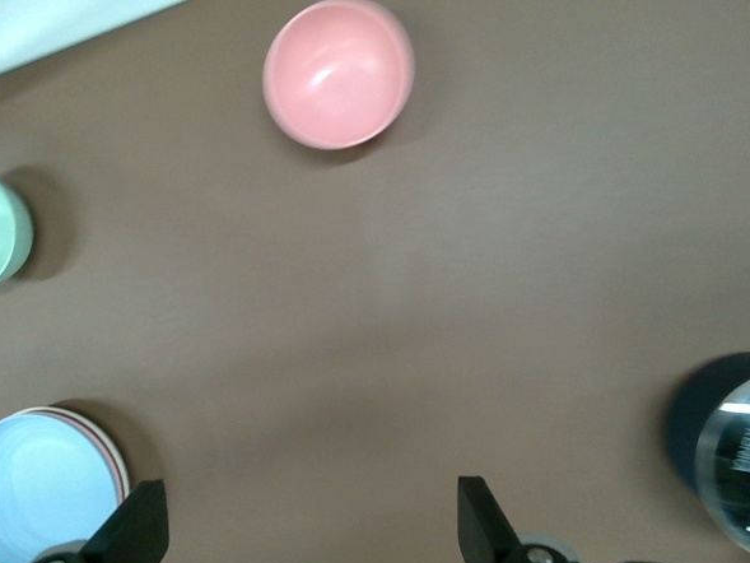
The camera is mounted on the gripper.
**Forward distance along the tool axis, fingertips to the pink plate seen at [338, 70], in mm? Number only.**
359

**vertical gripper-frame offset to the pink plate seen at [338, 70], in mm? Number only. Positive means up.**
+257

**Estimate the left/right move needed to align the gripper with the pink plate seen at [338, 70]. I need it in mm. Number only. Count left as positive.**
-6

